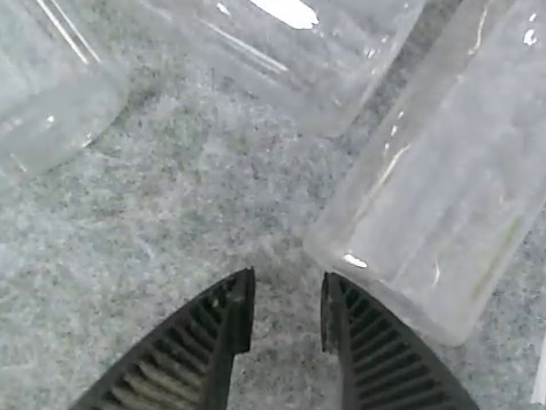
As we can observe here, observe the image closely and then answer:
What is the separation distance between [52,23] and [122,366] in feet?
0.301

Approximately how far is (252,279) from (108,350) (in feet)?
0.136

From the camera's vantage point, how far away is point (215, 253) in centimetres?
13.7

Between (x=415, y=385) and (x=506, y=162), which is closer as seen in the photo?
(x=415, y=385)

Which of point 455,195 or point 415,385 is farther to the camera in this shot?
point 455,195

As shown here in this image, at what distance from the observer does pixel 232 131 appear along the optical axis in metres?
0.139

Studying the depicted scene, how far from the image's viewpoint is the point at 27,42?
0.455 feet

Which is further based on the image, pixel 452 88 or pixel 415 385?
pixel 452 88

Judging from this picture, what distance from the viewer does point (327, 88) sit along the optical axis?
0.463ft

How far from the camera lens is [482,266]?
14.1 centimetres

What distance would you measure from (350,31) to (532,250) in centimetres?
8.0

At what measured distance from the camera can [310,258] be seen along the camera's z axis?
138mm

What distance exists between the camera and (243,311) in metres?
0.114

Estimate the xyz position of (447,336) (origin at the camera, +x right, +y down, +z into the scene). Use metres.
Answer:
(0.048, 0.036, 0.139)

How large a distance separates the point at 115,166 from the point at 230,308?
0.171 ft

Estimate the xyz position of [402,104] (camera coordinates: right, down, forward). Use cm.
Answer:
(3.6, -2.8, 14.2)

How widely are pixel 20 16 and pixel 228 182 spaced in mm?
68

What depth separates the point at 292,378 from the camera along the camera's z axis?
0.136 m

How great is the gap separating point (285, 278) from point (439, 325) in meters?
0.044

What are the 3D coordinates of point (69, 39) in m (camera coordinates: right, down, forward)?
(-0.052, -0.043, 0.139)

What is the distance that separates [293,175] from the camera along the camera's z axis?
0.139 meters
